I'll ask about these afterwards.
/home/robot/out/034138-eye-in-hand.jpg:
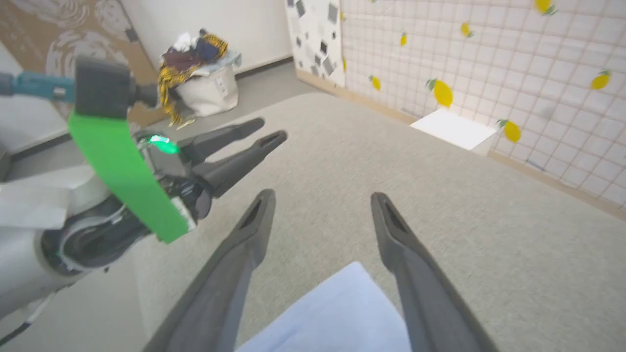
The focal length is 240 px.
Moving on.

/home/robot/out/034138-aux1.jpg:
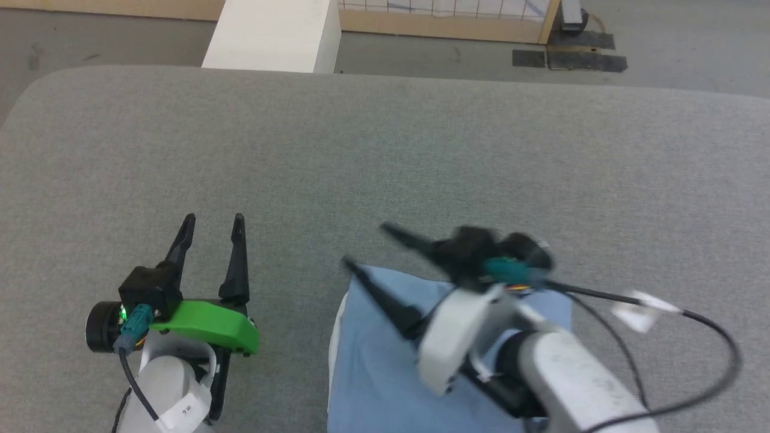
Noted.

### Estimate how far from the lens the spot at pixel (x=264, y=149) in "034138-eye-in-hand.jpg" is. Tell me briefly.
Maybe 202 mm.

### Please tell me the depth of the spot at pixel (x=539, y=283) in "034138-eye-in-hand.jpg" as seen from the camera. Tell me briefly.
Close to 206 mm.

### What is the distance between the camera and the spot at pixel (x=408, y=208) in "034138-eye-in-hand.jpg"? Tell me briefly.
About 287 mm.

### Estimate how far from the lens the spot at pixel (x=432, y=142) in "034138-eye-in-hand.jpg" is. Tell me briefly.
386 mm from the camera.

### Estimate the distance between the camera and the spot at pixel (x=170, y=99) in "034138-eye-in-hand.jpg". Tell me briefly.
It's 1316 mm away.

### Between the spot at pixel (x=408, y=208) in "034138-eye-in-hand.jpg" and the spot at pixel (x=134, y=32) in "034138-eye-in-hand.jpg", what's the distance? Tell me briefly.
1538 mm or so.

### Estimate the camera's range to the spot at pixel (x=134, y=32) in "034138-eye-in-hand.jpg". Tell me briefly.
Its depth is about 1177 mm.

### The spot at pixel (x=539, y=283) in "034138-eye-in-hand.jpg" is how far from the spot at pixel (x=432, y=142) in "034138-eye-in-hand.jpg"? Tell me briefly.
Just about 234 mm.

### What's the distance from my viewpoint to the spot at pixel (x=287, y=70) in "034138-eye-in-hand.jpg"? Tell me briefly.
I'd estimate 1781 mm.

